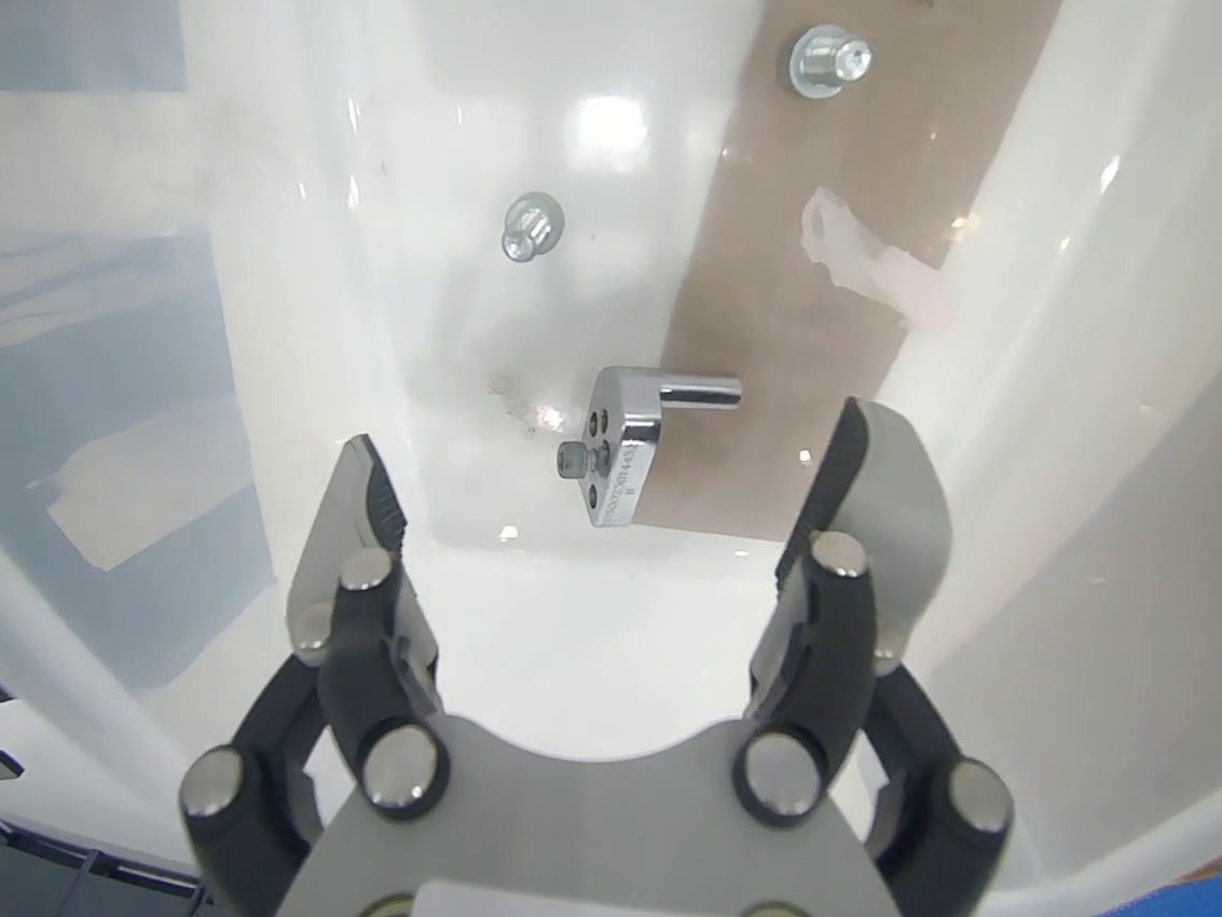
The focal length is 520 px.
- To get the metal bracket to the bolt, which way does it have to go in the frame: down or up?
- up
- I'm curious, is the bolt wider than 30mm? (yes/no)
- no
